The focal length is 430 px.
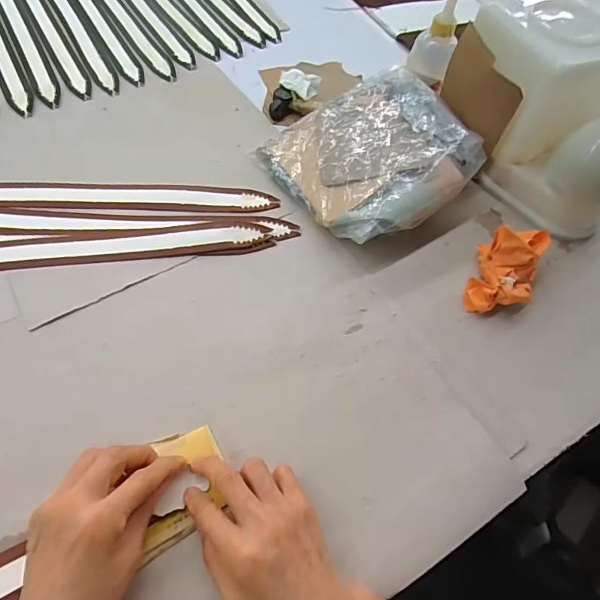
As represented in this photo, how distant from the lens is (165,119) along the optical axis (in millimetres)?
594

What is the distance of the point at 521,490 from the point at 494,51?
45.4 centimetres

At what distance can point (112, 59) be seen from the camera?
2.149 feet

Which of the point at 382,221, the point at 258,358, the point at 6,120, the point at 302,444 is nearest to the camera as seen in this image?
the point at 302,444

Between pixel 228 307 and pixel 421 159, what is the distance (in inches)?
10.78

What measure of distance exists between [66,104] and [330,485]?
23.56 inches

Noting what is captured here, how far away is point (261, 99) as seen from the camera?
2.055ft

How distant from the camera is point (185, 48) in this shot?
2.243 ft

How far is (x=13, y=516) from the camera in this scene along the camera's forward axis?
0.325 metres

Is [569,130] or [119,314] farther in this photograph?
[569,130]

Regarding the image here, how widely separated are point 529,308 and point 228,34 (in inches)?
24.76

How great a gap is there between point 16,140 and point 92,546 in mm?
516

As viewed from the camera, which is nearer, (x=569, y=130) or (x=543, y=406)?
(x=543, y=406)

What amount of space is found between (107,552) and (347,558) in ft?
0.545

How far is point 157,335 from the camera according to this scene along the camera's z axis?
420mm

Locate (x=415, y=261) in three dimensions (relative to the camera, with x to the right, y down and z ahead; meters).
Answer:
(0.131, -0.044, 0.489)

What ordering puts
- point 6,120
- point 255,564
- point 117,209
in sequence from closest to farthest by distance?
point 255,564 < point 117,209 < point 6,120

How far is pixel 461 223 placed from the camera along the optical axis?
0.529 m

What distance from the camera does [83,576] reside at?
0.843 feet

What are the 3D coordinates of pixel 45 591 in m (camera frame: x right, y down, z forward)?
(-0.150, 0.171, 0.255)

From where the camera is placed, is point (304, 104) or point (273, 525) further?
point (304, 104)

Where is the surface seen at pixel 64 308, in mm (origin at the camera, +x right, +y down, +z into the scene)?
(-231, 8, 424)

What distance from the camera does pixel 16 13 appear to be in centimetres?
71.0
